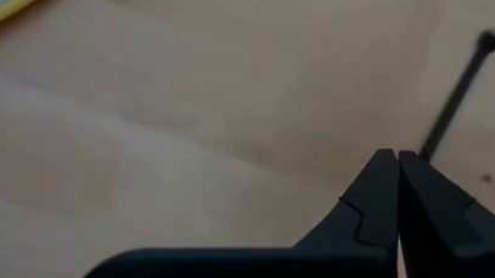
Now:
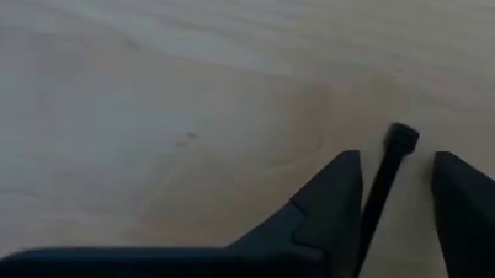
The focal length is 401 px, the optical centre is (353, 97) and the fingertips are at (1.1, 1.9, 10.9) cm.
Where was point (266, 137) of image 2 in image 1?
[388, 32]
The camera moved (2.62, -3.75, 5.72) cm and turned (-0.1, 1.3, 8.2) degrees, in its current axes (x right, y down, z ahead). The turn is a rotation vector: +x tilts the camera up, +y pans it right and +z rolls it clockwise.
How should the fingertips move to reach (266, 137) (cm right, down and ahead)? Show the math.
Match in image 1: (388, 32)
Lens distortion: small
With the camera's turn undone = (388, 32) rotated by (0.1, -1.3, -8.2) degrees = (369, 28)
Shift in y = 28 - 137 = -109 px
Pixels from centre = 28 - 97 = -69 px
Depth = (focal length * move down - pixels from centre * move ahead) / shift = (401 * (-3.75) - (-69) * 5.72) / (-109) = (-1503.75 - (-394.68)) / (-109) = -1109.07 / (-109) = 10.2 cm
Right of the camera = (x - centre x) * depth / focal length = (266 - 353) * 10.2 / 401 = -2.2 cm
Down from the camera = (y - centre y) * depth / focal length = (137 - 97) * 10.2 / 401 = 1.0 cm
Offset = (right, down, depth) - fingertips = (-2.2, 1.0, 10.2) - (1.1, 1.9, 10.9) = (-3.3, -0.9, -0.7) cm
Is that point where the fingertips would close? maybe
